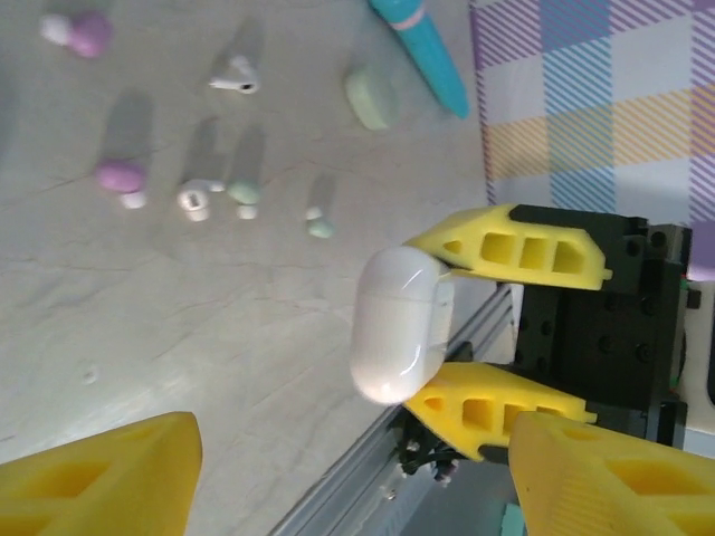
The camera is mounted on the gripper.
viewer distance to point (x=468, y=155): 60.4cm
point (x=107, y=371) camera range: 21.7cm
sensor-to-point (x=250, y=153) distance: 29.0cm
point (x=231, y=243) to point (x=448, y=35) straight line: 43.7cm
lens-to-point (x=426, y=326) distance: 11.5cm
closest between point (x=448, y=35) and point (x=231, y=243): point (x=231, y=243)
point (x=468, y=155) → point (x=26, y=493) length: 61.0cm
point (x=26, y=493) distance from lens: 6.3cm
